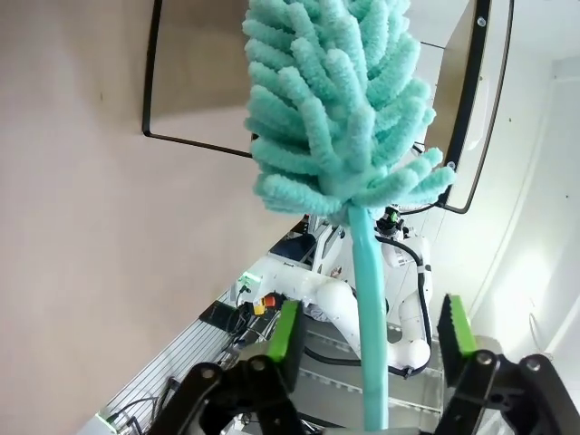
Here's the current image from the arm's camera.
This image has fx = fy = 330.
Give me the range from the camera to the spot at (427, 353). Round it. 95 cm
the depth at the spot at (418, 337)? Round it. 100 cm
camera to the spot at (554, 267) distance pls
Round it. 204 cm
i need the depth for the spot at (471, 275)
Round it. 346 cm
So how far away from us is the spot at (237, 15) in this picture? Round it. 45 cm
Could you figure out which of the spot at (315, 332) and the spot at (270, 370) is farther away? the spot at (315, 332)
